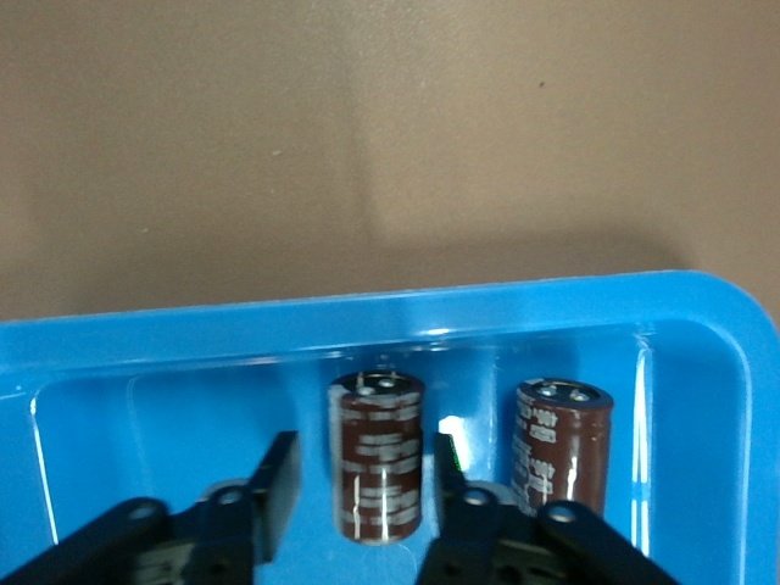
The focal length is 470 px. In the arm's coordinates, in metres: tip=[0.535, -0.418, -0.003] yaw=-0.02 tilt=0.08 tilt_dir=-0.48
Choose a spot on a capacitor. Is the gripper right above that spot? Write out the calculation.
Capacitor: at (379, 471)
Spot straight below the gripper: (364, 476)
Offset right in the picture ≈ 0.005 m
Offset up in the picture ≈ 0.014 m
Picture right, in the arm's axes = (cos(yaw), sin(yaw)) = (cos(-0.02), sin(-0.02)) = (1.000, -0.020)
Picture up, in the arm's axes = (-sin(yaw), cos(yaw)) = (0.020, 1.000)
Move = offset right · picture right + offset up · picture up = 0.005 · (1.000, -0.020) + 0.014 · (0.020, 1.000) = (0.005, 0.014) m
Target = tip + move = (0.535, -0.418) + (0.005, 0.014) = (0.540, -0.404) m
Distance to move = √(0.005² + 0.014²) = 0.015 m
Lined up (within 0.02 m)? 0.015 < 0.02, so yes
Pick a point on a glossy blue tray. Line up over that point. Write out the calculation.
Glossy blue tray: at (681, 317)
Spot straight below the gripper: (364, 476)
Offset right in the picture ≈ 0.092 m
Offset up in the picture ≈ 0.058 m
Picture right, in the arm's axes = (cos(yaw), sin(yaw)) = (cos(-0.02), sin(-0.02)) = (1.000, -0.020)
Picture up, in the arm's axes = (-sin(yaw), cos(yaw)) = (0.020, 1.000)
Move = offset right · picture right + offset up · picture up = 0.092 · (1.000, -0.020) + 0.058 · (0.020, 1.000) = (0.093, 0.056) m
Target = tip + move = (0.535, -0.418) + (0.093, 0.056) = (0.628, -0.362) m
Distance to move = √(0.093² + 0.056²) = 0.109 m
Lined up before the move (within 0.02 m)? 0.109 ≥ 0.02, so no
